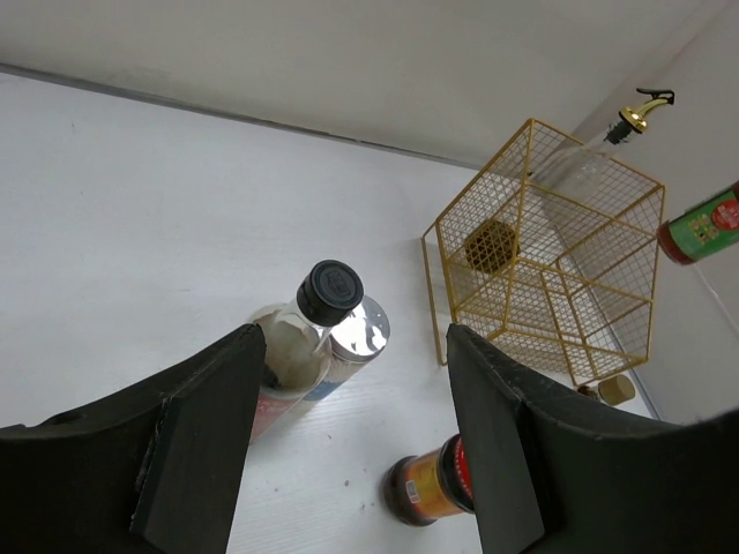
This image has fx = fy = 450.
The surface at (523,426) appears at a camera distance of 0.076 m.
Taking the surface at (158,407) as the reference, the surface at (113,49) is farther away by 0.446 m.
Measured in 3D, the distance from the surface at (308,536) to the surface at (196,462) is 0.357 m.
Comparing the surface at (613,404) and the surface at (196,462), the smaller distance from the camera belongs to the surface at (196,462).
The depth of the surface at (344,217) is 0.631 m.
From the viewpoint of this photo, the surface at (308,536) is 0.397 m away.
